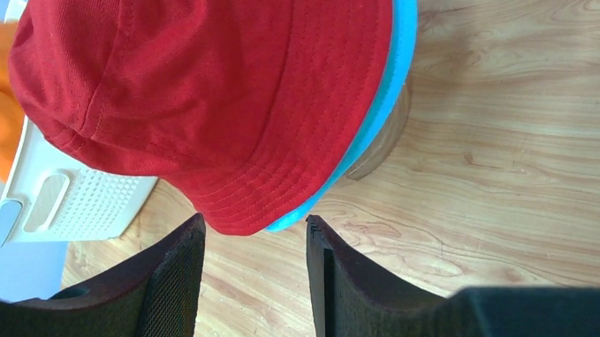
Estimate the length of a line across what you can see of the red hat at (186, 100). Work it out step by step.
Physical span: about 17.3 cm
Endpoints: (18, 100), (372, 100)
Apparent span = 372 - 18 = 354 px
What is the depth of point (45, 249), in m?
0.832
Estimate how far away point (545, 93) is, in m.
0.245
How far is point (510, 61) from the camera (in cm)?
26.3
